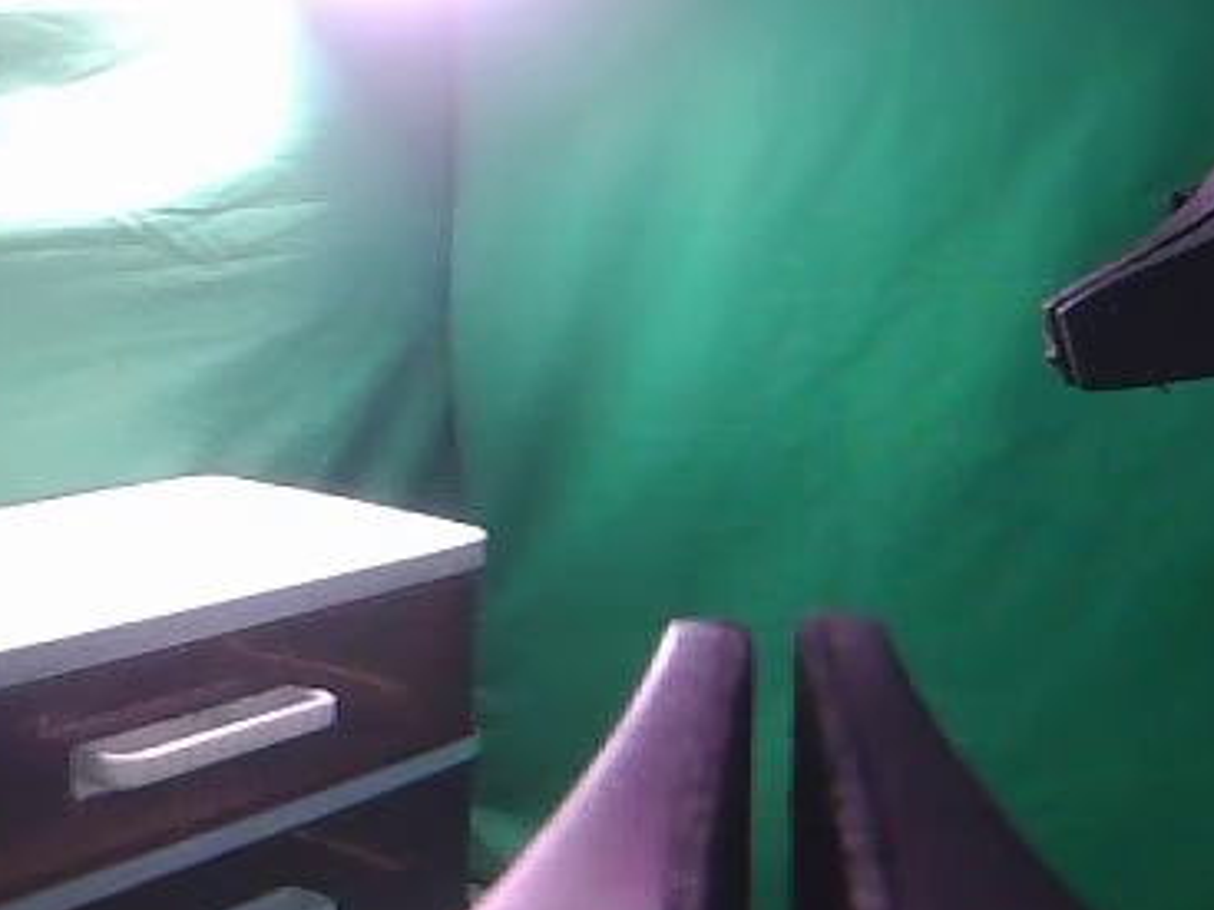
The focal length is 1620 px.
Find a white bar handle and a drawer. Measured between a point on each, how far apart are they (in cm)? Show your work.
White bar handle: at (200, 732), depth: about 64.2 cm
Drawer: at (94, 746), depth: about 61.9 cm
Offset across the image: about 3.2 cm
Depth offset = 64.2 - 61.9 = 2.3 cm
Straight-line distance = sqrt(offset across the image^2 + depth offset^2) = sqrt(3.2^2 + 2.3^2) = 3.9 cm
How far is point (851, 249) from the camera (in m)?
0.869
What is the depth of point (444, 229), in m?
1.027
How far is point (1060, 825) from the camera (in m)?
0.837
